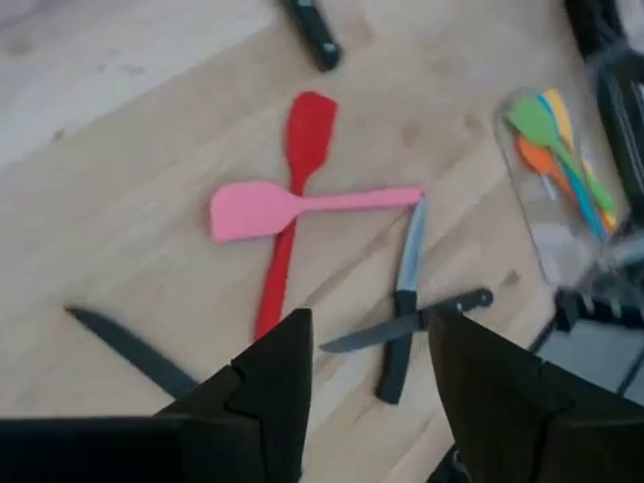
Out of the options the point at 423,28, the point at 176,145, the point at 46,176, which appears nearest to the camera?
the point at 46,176

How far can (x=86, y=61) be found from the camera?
267mm

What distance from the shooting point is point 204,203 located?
305 millimetres

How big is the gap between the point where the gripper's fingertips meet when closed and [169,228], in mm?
218

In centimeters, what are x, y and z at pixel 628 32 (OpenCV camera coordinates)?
(39.6, -27.0, 55.3)

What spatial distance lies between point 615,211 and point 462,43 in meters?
0.33

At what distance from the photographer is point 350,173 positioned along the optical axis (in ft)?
1.20

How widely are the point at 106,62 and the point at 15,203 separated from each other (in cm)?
10.2

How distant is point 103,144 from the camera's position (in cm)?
27.3

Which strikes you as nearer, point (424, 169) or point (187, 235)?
point (187, 235)

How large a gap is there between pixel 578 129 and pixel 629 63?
0.09 m

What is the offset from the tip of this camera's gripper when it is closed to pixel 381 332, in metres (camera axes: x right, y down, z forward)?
(0.040, 0.057, 0.261)

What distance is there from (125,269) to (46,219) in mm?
53

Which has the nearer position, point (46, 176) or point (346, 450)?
point (46, 176)

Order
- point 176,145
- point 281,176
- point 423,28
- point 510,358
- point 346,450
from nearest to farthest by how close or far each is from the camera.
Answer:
point 510,358 < point 176,145 < point 281,176 < point 346,450 < point 423,28

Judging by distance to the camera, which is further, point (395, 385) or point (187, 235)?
point (395, 385)

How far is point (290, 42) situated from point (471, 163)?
215 millimetres

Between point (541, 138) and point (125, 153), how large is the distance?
1.361 feet

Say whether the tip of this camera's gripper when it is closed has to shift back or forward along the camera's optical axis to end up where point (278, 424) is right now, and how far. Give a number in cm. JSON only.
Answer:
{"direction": "back", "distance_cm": 4.0}

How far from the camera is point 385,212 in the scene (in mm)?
383

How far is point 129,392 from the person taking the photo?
28.3 cm

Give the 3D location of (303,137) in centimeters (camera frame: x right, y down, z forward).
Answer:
(-1.4, -8.1, 33.9)

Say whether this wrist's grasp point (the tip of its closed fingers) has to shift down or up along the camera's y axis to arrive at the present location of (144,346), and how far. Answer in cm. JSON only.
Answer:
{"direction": "down", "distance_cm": 4.9}

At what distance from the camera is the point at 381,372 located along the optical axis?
386mm

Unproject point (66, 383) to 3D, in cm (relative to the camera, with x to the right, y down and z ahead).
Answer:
(-15.7, 8.7, 26.5)

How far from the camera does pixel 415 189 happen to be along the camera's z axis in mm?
391

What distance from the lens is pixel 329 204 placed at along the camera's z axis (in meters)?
0.34
